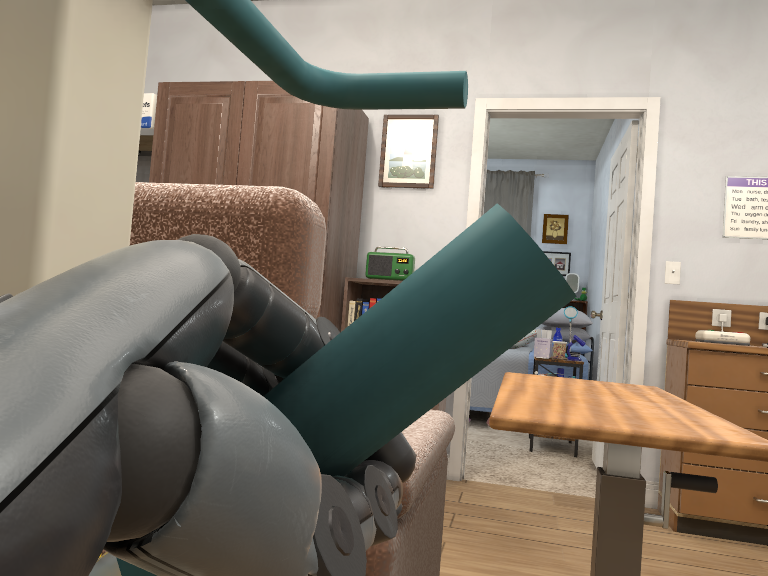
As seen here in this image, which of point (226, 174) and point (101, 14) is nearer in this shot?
point (101, 14)

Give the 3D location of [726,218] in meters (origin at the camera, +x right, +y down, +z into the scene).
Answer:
(1.732, -0.351, 3.024)

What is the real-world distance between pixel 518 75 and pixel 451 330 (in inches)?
136.40

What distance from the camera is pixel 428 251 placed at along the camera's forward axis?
3366 millimetres

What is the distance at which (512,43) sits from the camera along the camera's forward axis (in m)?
3.325

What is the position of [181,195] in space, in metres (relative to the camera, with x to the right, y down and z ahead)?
(-0.314, -0.144, 0.928)

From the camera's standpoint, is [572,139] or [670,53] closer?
[670,53]

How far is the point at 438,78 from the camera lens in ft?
1.394

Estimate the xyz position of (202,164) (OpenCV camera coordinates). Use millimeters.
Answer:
(-930, -633, 3063)

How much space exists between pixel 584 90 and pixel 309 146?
4.988 feet

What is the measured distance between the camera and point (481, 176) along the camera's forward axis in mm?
3316

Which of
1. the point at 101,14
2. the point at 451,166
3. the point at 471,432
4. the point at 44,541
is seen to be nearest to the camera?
the point at 44,541

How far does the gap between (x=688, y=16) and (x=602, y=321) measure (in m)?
1.825

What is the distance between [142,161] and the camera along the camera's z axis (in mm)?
3815

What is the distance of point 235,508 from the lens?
0.087m

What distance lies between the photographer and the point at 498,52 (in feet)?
10.957

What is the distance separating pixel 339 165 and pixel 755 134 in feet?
6.915

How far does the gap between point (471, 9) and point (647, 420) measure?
305.1cm

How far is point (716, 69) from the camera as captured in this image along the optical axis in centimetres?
308.0

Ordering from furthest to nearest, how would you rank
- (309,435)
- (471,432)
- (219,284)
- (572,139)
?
(572,139)
(471,432)
(309,435)
(219,284)

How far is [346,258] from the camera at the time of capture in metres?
3.235

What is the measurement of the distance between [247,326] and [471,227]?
5.8 cm

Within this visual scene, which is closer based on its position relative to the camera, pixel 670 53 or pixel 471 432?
pixel 670 53
